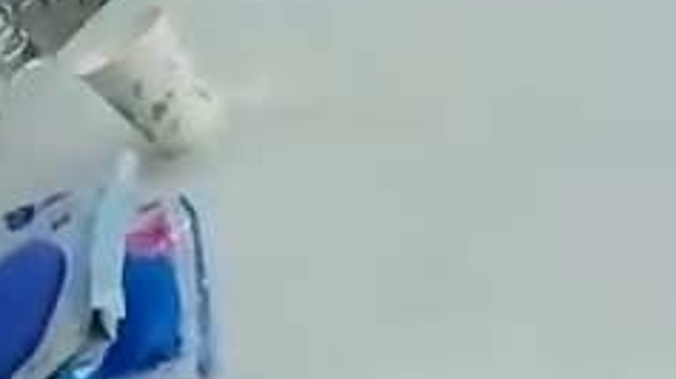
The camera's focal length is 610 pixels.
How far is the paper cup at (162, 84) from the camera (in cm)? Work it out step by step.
Physical size ≈ 5.3 cm
Edges: (121, 110), (194, 66)
Size in pixels = sqrt((194 - 121)^2 + (110 - 66)^2) = 85 px
Depth = focal length * physical size / size in pixels = 610 * 5.3 / 85 = 38.0 cm
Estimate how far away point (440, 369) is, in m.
0.190
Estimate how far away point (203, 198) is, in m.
0.337
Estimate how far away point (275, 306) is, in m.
0.251
